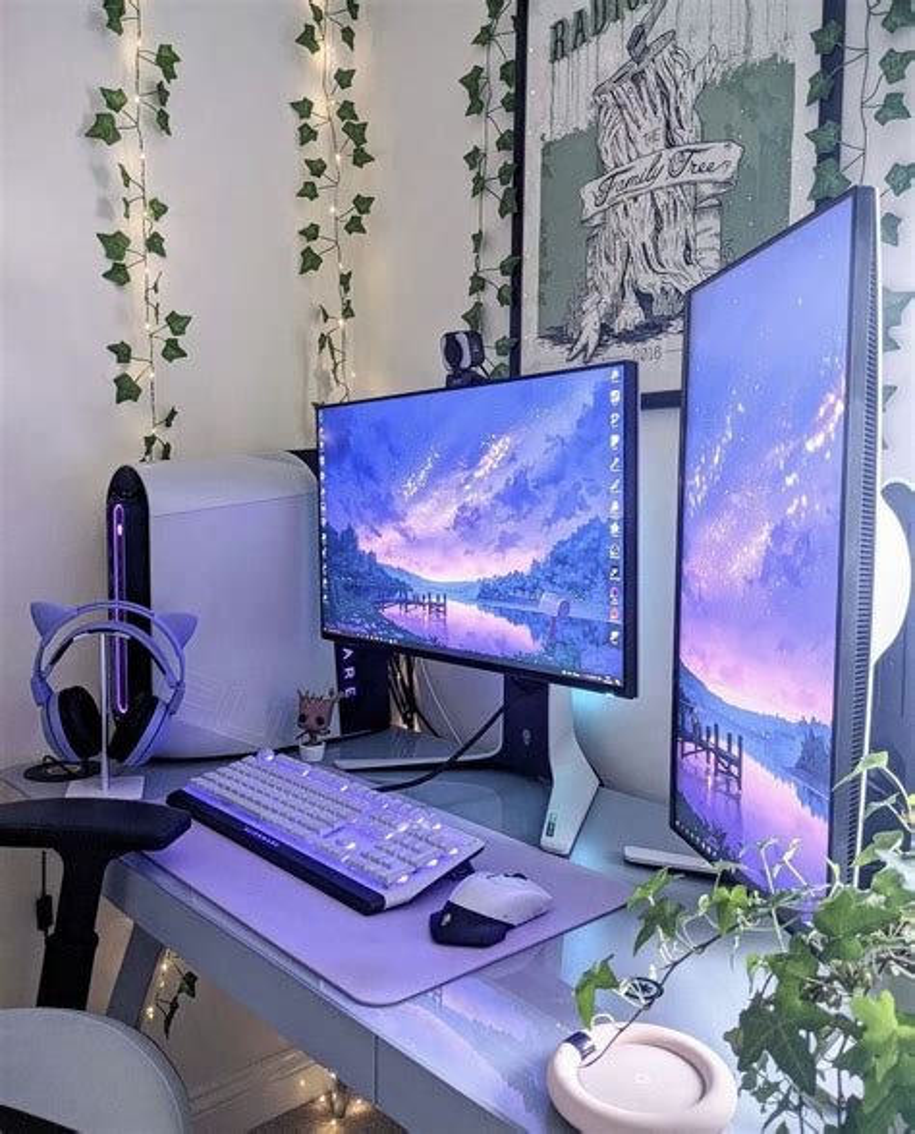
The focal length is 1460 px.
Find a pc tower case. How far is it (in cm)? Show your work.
Position in the image: (234, 599)
Opposite edges: (176, 460), (292, 742)
Size in pixels = sqrt((292 - 176)**2 + (742 - 460)**2) = 305 px
True size ~ 43.2 cm
Distance from the camera = focal length * true size / size in pixels = 1460 * 43.2 / 305 = 206.8 cm
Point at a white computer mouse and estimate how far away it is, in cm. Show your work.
Position in the image: (487, 908)
Opposite edges: (431, 928), (543, 889)
Size in pixels = sqrt((543 - 431)**2 + (928 - 889)**2) = 119 px
True size ~ 11.9 cm
Distance from the camera = focal length * true size / size in pixels = 1460 * 11.9 / 119 = 146.0 cm
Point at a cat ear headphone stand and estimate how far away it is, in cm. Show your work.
Position in the image: (80, 706)
Opposite edges: (83, 793), (122, 601)
Size in pixels = sqrt((122 - 83)**2 + (793 - 601)**2) = 196 px
True size ~ 25.8 cm
Distance from the camera = focal length * true size / size in pixels = 1460 * 25.8 / 196 = 192.2 cm
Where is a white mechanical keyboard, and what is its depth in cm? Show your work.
Position in the image: (331, 827)
Opposite edges: (172, 793), (458, 866)
Size in pixels = sqrt((458 - 172)**2 + (866 - 793)**2) = 295 px
True size ~ 33.1 cm
Distance from the camera = focal length * true size / size in pixels = 1460 * 33.1 / 295 = 163.8 cm
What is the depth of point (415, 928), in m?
1.465
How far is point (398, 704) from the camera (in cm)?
232.8
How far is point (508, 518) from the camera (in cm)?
180.0
